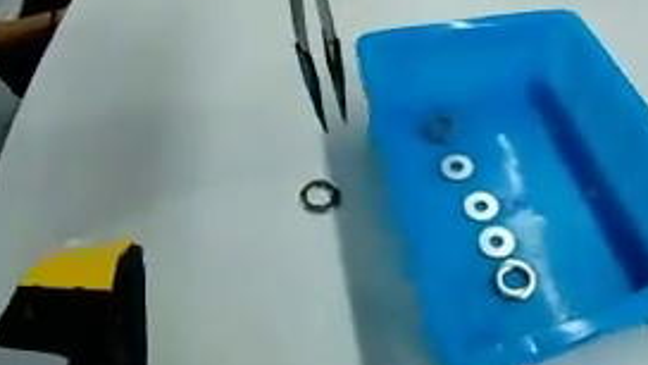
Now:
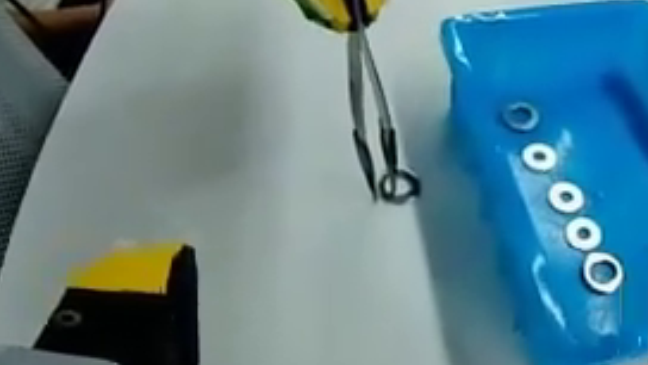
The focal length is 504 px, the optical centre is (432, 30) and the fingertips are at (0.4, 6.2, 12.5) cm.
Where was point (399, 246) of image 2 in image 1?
[320, 254]
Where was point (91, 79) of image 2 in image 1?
[44, 91]
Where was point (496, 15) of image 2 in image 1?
[415, 29]
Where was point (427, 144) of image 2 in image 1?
[349, 155]
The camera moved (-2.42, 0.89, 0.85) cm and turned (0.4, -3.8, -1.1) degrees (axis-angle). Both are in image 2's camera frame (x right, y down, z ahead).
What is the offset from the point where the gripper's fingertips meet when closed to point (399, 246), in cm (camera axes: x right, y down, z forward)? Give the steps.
Same point in image 1: (320, 254)
Lens distortion: too large to triangulate
Depth ≈ 20.0 cm
Right of the camera ≈ -1.4 cm
Down from the camera ≈ 9.2 cm
Offset = (right, down, depth) - fingertips = (-1.4, 9.2, 20.0) - (0.4, 6.2, 12.5) = (-1.8, 3.0, 7.5) cm
Between the fingers? no
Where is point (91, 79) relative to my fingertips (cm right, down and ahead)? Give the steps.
Same point in image 1: (44, 91)
Lens distortion: too large to triangulate
Depth ≈ 27.2 cm
Right of the camera ≈ -22.1 cm
Down from the camera ≈ 3.2 cm
Offset = (right, down, depth) - fingertips = (-22.1, 3.2, 27.2) - (0.4, 6.2, 12.5) = (-22.5, -3.0, 14.7) cm
Between the fingers? no
